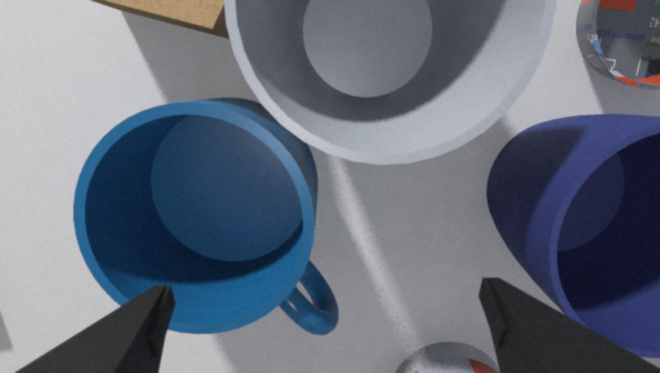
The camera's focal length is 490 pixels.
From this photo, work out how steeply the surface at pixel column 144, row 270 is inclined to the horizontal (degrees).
90
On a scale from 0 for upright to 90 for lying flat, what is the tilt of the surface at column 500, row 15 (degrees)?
9
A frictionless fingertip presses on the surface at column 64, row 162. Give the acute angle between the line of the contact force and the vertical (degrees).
0
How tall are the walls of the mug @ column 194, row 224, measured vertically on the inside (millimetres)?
62
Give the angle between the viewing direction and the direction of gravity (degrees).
12
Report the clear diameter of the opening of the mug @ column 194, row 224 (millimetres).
75
